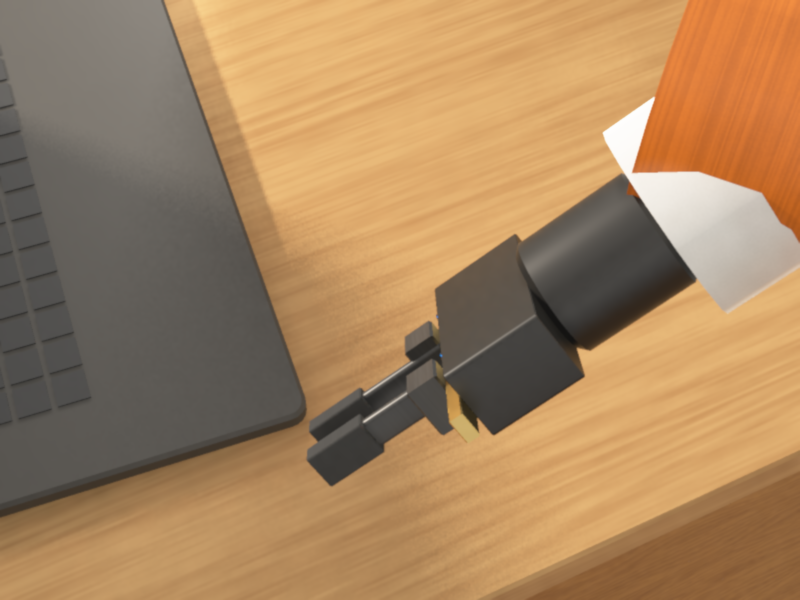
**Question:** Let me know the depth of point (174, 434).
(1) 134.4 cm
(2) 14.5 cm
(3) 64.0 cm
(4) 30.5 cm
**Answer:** (3) 64.0 cm

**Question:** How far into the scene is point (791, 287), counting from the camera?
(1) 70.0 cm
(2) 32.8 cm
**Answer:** (1) 70.0 cm

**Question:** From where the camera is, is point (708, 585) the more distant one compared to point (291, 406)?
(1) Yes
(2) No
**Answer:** (1) Yes

